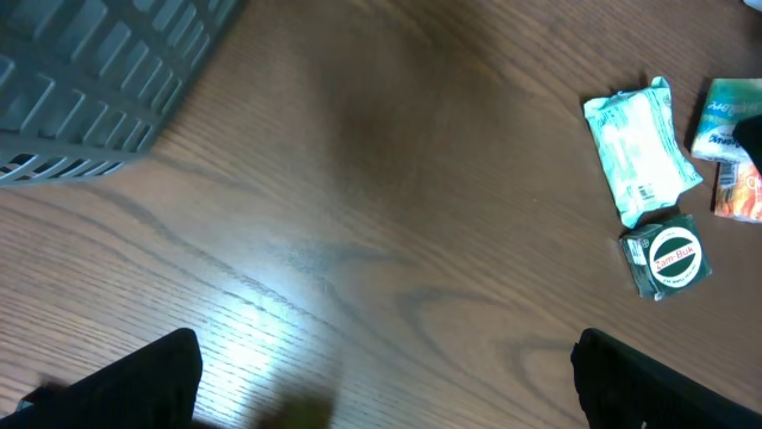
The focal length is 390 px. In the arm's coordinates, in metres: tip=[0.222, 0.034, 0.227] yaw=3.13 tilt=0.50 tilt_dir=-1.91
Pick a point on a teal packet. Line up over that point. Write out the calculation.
Teal packet: at (649, 172)
Where the gripper would land: (333, 257)
Gap right in the image ≈ 0.276 m
Gap up in the image ≈ 0.078 m
Image right, in the arm's axes = (cos(yaw), sin(yaw)) = (cos(3.13), sin(3.13)) = (-1.000, 0.012)
Image up, in the arm's axes = (-sin(yaw), cos(yaw)) = (-0.012, -1.000)
Move = gap right × image right + gap up × image up = 0.276 × (-1.000, 0.012) + 0.078 × (-0.012, -1.000) = (-0.277, -0.075) m
New position = tip + move = (0.222, 0.034) + (-0.277, -0.075) = (-0.055, -0.041) m
Length of the move = √((-0.277)² + (-0.075)²) = 0.287 m
Already lined up (within 0.02 m)? 0.287 ≥ 0.02, so no
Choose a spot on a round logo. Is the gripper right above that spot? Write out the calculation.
Round logo: at (675, 248)
Where the gripper would land: (333, 257)
Gap right in the image ≈ 0.313 m
Gap up in the image ≈ 0.010 m
Image right, in the arm's axes = (cos(yaw), sin(yaw)) = (cos(3.13), sin(3.13)) = (-1.000, 0.012)
Image up, in the arm's axes = (-sin(yaw), cos(yaw)) = (-0.012, -1.000)
Move = gap right × image right + gap up × image up = 0.313 × (-1.000, 0.012) + 0.010 × (-0.012, -1.000) = (-0.313, -0.006) m
New position = tip + move = (0.222, 0.034) + (-0.313, -0.006) = (-0.091, 0.028) m
Length of the move = √((-0.313)² + (-0.006)²) = 0.313 m
Lined up (within 0.02 m)? 0.313 ≥ 0.02, so no
